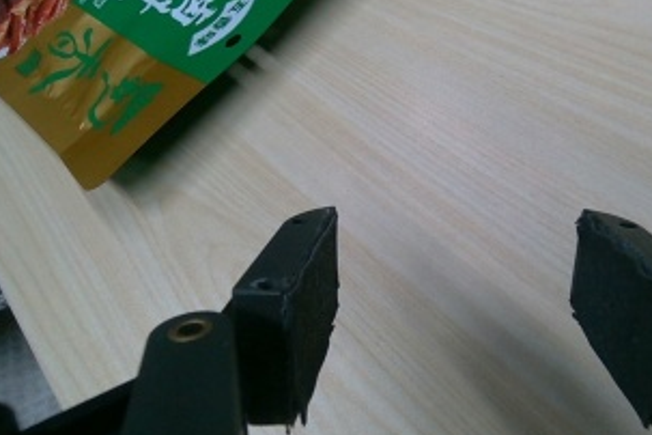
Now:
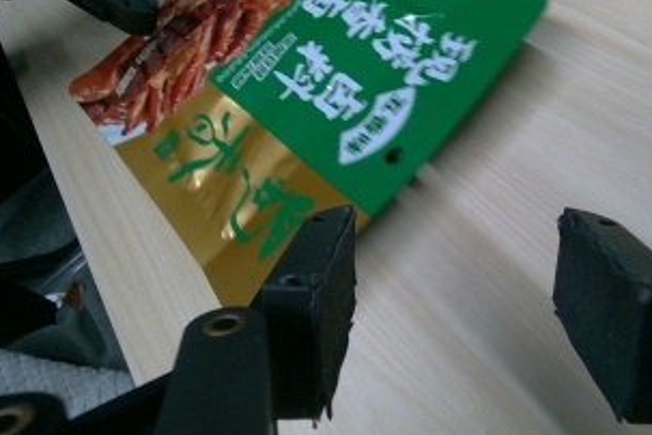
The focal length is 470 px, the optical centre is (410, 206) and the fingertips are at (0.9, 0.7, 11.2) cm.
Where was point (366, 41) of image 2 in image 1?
out of view
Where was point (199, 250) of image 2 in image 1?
[57, 143]
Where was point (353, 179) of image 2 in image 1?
[198, 64]
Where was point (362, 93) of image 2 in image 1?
[214, 3]
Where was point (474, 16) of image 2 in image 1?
out of view
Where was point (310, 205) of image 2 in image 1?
[160, 89]
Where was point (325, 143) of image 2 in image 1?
[179, 44]
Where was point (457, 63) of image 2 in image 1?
out of view
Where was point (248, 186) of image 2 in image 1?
[107, 85]
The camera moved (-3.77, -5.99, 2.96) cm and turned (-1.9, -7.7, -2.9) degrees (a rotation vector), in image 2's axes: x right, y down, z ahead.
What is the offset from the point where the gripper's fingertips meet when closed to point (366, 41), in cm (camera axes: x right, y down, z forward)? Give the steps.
Match in image 1: out of view, so can't triangulate
Estimated depth ≈ 20.4 cm
Right of the camera = (x - centre x) · depth / focal length = (366 - 410) · 20.4 / 470 = -1.9 cm
Down from the camera = (y - centre y) · depth / focal length = (41 - 206) · 20.4 / 470 = -7.2 cm
From the fingertips = (right, down, depth) - fingertips = (-1.9, -7.2, 20.4) - (0.9, 0.7, 11.2) = (-2.8, -7.9, 9.2) cm
If I closed now, would that point be between the fingertips? no
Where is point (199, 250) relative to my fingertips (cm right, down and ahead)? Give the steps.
Match in image 1: (57, 143)
Lens distortion: small
Without the rotation = (57, 143) rotated by (1.9, 7.7, 2.9) degrees = (149, 118)
Disparity in y = 118 - 250 = -132 px
Pixels from centre = 118 - 206 = -88 px
Depth = (focal length · move down - pixels from centre · move ahead) / disparity = (470 · (-5.99) - (-88) · 2.96) / (-132) = (-2815.3 - (-260.48)) / (-132) = -2554.82 / (-132) = 19.4 cm
Right of the camera = (x - centre x) · depth / focal length = (199 - 410) · 19.4 / 470 = -8.7 cm
Down from the camera = (y - centre y) · depth / focal length = (250 - 206) · 19.4 / 470 = 1.8 cm
From the fingertips = (right, down, depth) - fingertips = (-8.7, 1.8, 19.4) - (0.9, 0.7, 11.2) = (-9.6, 1.1, 8.2) cm
If I closed now, would that point be between the fingertips? no
